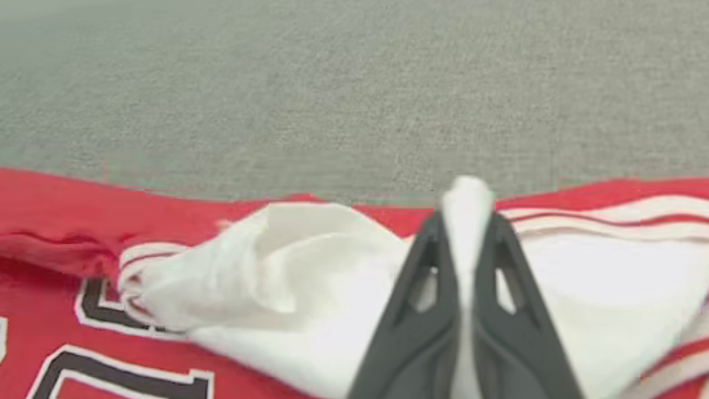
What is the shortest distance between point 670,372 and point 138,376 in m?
0.14

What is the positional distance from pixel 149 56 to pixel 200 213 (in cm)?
19.9

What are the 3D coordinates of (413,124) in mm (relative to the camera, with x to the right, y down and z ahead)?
(22, -28, 236)

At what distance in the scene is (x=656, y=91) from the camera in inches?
8.39

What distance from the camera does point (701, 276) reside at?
0.13 m

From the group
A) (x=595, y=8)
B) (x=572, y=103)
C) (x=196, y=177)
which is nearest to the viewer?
(x=572, y=103)

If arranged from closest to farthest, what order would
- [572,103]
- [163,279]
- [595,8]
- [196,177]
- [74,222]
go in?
[163,279]
[74,222]
[572,103]
[196,177]
[595,8]

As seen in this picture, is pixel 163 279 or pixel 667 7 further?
pixel 667 7

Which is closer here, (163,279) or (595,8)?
(163,279)

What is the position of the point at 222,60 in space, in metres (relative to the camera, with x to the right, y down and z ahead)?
(-0.063, -0.069, 0.326)

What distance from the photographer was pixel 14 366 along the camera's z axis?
198 millimetres

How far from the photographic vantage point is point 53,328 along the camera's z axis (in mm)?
204

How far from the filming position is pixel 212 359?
17.7cm

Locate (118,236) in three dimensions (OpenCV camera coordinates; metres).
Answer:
(-0.062, 0.010, 0.182)

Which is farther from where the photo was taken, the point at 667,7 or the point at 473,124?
the point at 667,7

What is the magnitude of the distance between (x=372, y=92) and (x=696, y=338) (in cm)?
16.8

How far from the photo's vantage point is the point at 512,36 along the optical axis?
0.890 feet

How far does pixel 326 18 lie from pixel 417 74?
0.10 meters

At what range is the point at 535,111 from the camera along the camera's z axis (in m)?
0.22

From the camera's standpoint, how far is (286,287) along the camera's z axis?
0.14 meters

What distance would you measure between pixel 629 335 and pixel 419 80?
161 millimetres

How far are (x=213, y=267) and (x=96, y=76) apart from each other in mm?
233

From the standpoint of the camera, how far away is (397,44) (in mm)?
291
